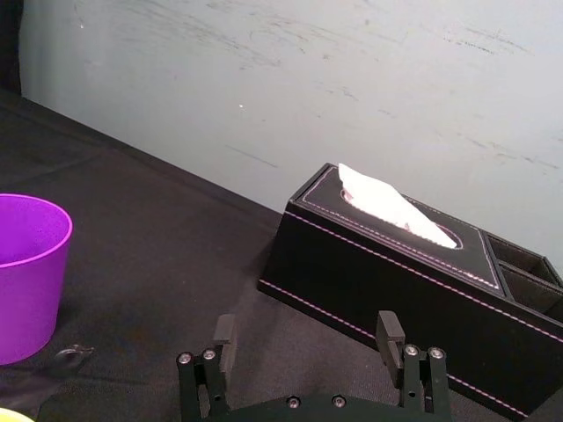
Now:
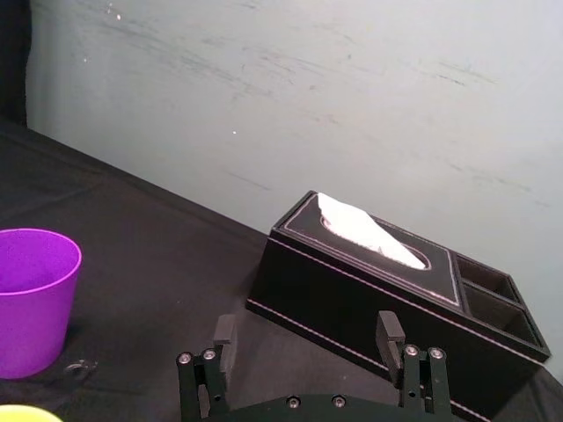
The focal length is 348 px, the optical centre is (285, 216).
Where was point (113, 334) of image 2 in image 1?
[112, 316]
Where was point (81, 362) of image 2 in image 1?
[75, 347]
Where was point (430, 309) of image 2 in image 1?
[467, 292]
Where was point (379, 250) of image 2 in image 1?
[406, 227]
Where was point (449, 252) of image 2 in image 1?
[480, 231]
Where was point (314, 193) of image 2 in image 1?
[331, 166]
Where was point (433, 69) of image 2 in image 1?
[458, 36]
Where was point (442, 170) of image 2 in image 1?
[462, 146]
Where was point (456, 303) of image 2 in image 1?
[496, 286]
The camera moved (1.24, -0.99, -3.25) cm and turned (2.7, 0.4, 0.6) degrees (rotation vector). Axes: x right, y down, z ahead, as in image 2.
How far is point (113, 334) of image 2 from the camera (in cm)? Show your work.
In image 1: (112, 316)
Lens distortion: small
With the camera's turn undone = (112, 316) rotated by (-2.7, -0.4, -0.6) degrees = (107, 336)
Shift in x = 107 - 113 = -6 px, too small to triangulate
Estimated depth: about 27.1 cm
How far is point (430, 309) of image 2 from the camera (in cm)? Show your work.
In image 1: (467, 292)
Lens distortion: small
With the camera's turn undone = (467, 292) rotated by (-2.7, -0.4, -0.6) degrees = (467, 307)
Shift in x = 467 - 430 = 37 px
Pixels from centre = 467 - 285 = 182 px
Depth = (focal length * move right - pixels from centre * move ahead) / shift = (348 * 1.24 - 182 * (-3.25)) / 37 = (431.52 - (-591.5)) / 37 = 1023.02 / 37 = 27.6 cm
